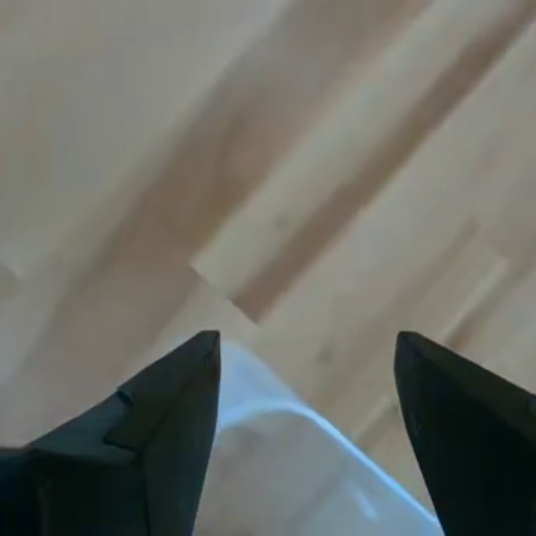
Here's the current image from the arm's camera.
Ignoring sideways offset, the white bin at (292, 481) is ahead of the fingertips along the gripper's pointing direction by 0.102 metres.
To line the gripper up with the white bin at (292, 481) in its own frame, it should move 0.001 metres right and 0.132 metres down.
